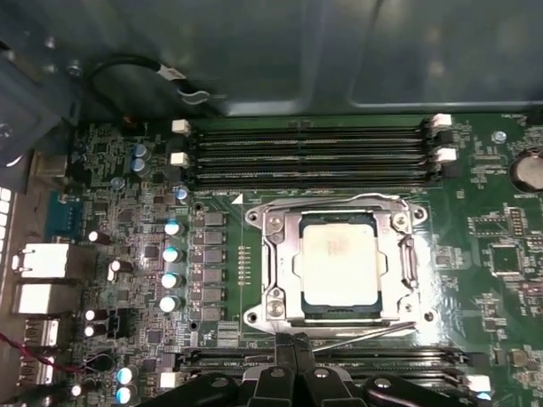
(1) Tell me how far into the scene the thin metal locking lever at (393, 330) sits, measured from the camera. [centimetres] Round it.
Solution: Somewhere near 18 centimetres.
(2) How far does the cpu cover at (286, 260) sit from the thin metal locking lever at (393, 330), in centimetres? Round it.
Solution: Estimated: 7 centimetres.
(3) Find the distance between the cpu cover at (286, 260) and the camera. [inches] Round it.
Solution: Around 7 inches.
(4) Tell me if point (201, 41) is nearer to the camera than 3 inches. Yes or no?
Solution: no
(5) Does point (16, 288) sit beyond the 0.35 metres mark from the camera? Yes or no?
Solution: no
